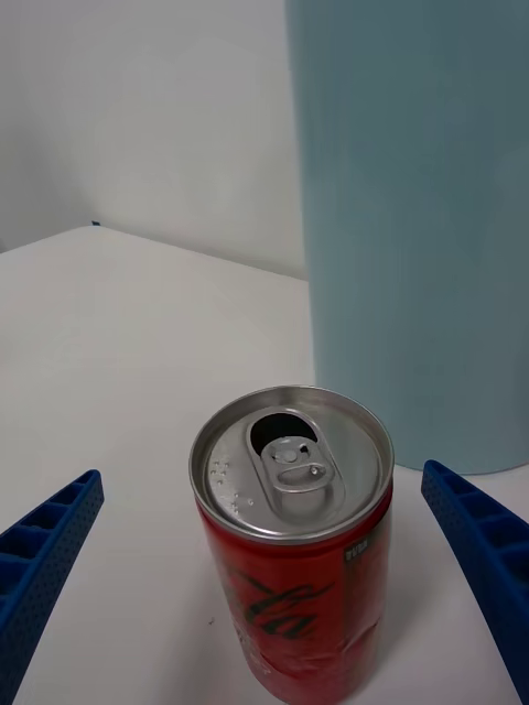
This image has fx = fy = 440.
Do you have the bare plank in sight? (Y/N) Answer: N
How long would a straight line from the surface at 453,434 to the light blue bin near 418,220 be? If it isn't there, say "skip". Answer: Close to 10.5 centimeters.
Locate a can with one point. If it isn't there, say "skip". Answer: 292,528
